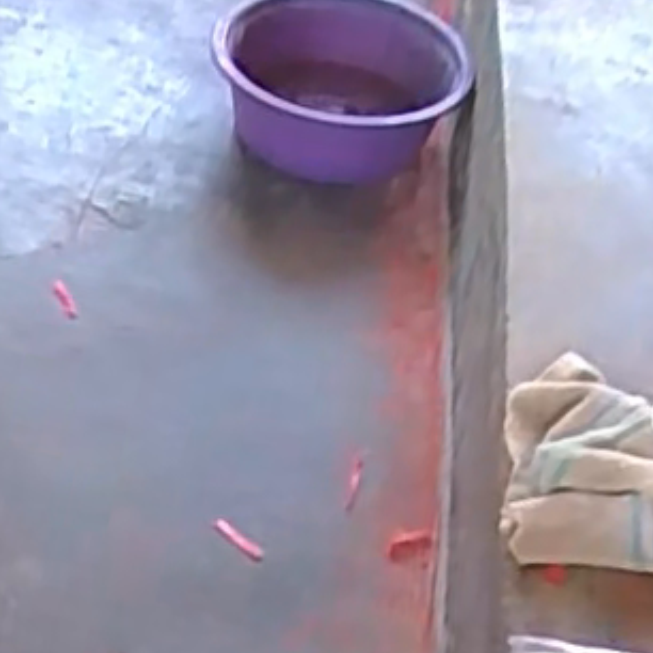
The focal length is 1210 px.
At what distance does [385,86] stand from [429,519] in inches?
23.71

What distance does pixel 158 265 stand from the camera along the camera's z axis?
1252 millimetres

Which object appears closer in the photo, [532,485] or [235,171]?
[532,485]

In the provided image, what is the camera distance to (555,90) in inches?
48.39

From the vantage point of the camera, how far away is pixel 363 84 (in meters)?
1.476

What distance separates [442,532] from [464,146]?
0.453 metres

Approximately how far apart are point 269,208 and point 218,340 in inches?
9.15

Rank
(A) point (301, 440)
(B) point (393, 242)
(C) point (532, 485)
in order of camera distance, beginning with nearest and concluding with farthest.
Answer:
(C) point (532, 485) < (A) point (301, 440) < (B) point (393, 242)

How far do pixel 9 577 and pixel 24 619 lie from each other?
42 millimetres

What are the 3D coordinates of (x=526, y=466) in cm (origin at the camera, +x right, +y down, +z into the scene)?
(13.5, 9.6, 84.4)

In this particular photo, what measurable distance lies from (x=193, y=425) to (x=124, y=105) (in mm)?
536

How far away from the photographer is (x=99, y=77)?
1.501 m

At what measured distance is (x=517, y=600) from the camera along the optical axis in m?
0.792

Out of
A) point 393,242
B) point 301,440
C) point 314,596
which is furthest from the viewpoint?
point 393,242

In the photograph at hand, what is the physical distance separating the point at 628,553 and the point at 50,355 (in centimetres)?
57.2

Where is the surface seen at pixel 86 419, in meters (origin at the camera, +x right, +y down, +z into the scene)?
(-0.217, 0.084, 1.077)

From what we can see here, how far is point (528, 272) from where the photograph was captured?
1037mm

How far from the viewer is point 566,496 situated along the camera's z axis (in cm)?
81.5

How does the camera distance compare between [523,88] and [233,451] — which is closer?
[233,451]

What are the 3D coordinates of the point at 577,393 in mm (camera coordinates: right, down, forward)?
(176, 49, 882)

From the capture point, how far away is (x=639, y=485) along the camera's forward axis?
2.676ft

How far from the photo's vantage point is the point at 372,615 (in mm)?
970
